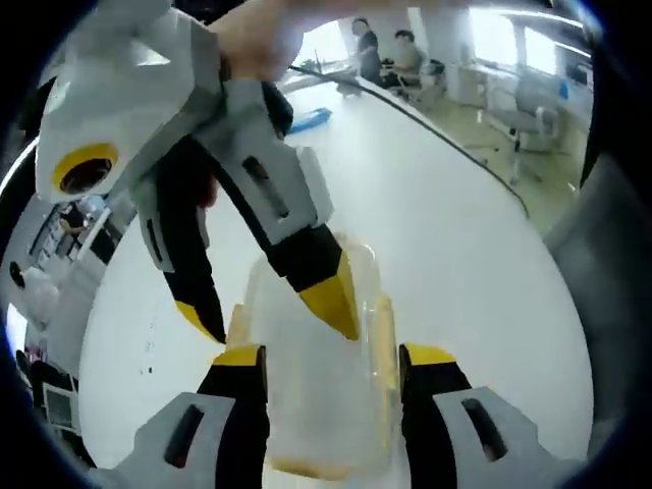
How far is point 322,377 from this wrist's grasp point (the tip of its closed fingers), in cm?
8.8

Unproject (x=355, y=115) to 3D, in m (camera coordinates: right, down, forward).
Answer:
(0.071, -0.398, 0.578)

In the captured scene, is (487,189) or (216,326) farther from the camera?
(487,189)

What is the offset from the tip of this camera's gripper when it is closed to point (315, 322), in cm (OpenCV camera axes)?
(-1.5, 2.9, 8.7)

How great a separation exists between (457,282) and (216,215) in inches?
17.13

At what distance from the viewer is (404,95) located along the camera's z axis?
245.1 centimetres

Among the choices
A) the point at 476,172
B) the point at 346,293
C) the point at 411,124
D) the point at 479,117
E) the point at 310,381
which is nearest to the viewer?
the point at 346,293

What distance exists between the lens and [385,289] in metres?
0.215

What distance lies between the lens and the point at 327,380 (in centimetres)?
17.0

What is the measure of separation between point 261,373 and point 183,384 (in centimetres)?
23.8

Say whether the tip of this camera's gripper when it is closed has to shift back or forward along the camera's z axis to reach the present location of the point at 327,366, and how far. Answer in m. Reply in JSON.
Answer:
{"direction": "forward", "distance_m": 0.055}

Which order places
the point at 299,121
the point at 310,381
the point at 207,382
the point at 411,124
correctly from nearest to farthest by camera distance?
the point at 207,382, the point at 310,381, the point at 411,124, the point at 299,121

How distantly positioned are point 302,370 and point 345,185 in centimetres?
27.5

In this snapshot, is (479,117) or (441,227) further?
(479,117)

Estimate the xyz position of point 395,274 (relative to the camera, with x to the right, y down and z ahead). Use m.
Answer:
(0.068, 0.032, 0.222)

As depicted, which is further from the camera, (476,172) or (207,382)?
(476,172)

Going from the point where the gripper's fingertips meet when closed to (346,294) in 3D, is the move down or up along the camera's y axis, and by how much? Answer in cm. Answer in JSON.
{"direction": "up", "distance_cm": 2.7}

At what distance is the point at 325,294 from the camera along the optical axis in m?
0.096

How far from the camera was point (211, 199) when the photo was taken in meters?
0.117

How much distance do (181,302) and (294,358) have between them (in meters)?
0.125

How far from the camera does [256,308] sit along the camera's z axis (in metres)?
0.239

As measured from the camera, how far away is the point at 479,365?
0.137 meters

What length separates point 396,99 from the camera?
0.645m

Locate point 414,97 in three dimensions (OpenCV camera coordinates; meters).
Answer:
(1.225, -2.205, 2.503)

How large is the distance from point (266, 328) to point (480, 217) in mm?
299

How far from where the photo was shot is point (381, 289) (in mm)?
210

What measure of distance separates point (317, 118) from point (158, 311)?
642 millimetres
